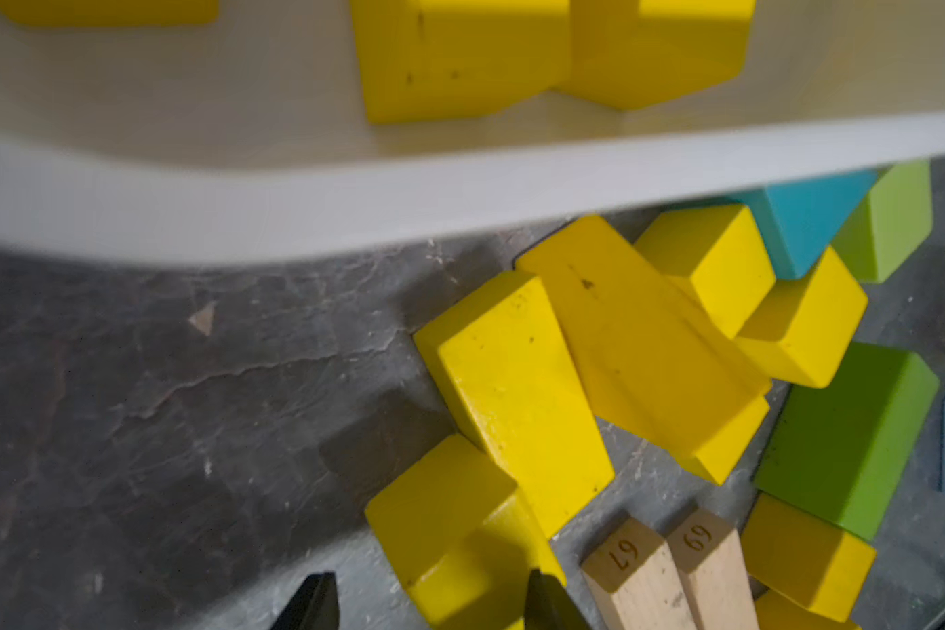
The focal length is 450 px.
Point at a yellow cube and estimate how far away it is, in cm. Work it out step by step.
Location: (454, 524)
Edge pixels: (409, 595), (530, 509)
Size in pixels = sqrt((530 - 409)^2 + (595 - 509)^2) = 148 px
True size ≈ 2.9 cm
Depth = focal length * true size / size in pixels = 450 * 2.9 / 148 = 8.8 cm
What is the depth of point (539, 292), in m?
0.10
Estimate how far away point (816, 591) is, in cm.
15.7
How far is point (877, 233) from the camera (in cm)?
12.8
